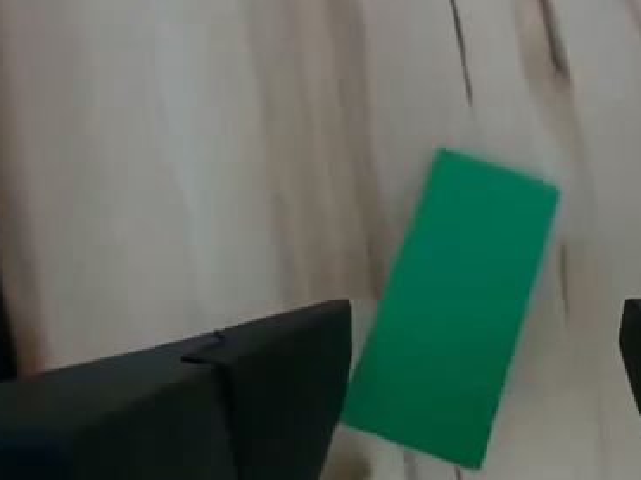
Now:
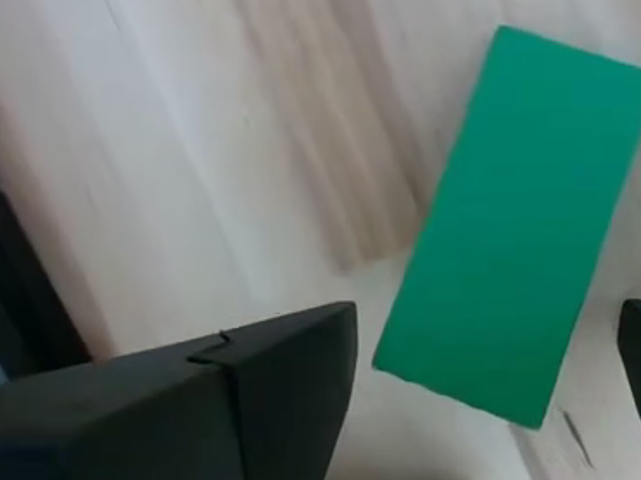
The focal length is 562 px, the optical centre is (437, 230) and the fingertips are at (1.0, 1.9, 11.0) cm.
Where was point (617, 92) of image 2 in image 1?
[530, 202]
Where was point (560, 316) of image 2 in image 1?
[493, 372]
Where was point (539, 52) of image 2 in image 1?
[473, 169]
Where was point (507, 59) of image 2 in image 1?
[447, 173]
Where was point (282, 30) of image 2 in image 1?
[296, 110]
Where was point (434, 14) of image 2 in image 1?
[420, 123]
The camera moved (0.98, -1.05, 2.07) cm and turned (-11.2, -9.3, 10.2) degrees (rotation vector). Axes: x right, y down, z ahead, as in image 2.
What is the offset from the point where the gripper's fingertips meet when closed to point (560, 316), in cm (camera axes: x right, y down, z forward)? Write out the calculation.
Match in image 1: (493, 372)
Lens distortion: small
Corrected for the turn = (493, 372) rotated by (11.2, 9.3, -10.2) degrees = (599, 242)
Shift in y = 242 − 316 = -74 px
Pixels from centre = 242 − 230 = 12 px
Depth = (focal length × move down − pixels from centre × move ahead) / shift = (562 × (-1.05) − 12 × 2.07) / (-74) = (-590.1 − 24.84) / (-74) = -614.94 / (-74) = 8.3 cm
Right of the camera = (x − centre x) × depth / focal length = (560 − 437) × 8.3 / 562 = 1.8 cm
Down from the camera = (y − centre y) × depth / focal length = (316 − 230) × 8.3 / 562 = 1.3 cm
Offset = (right, down, depth) − fingertips = (1.8, 1.3, 8.3) − (1.0, 1.9, 11.0) = (0.8, -0.6, -2.7) cm
Is that point where the fingertips would close? maybe
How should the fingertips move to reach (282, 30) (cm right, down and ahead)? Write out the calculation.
Match in image 1: (296, 110)
Lens distortion: small
Corrected for the turn = (296, 110) rotated by (11.2, 9.3, -10.2) degrees = (355, 15)
Shift in x = 355 − 282 = 73 px
Pixels from centre = 355 − 437 = -82 px
Depth = (focal length × move right − pixels from centre × move ahead) / shift = (562 × 0.98 − (-82) × 2.07) / 73 = (550.76 − (-169.74)) / 73 = 720.5 / 73 = 9.9 cm
Right of the camera = (x − centre x) × depth / focal length = (282 − 437) × 9.9 / 562 = -2.7 cm
Down from the camera = (y − centre y) × depth / focal length = (30 − 230) × 9.9 / 562 = -3.5 cm
Offset = (right, down, depth) − fingertips = (-2.7, -3.5, 9.9) − (1.0, 1.9, 11.0) = (-3.7, -5.4, -1.1) cm
Is that point where the fingertips would close? no
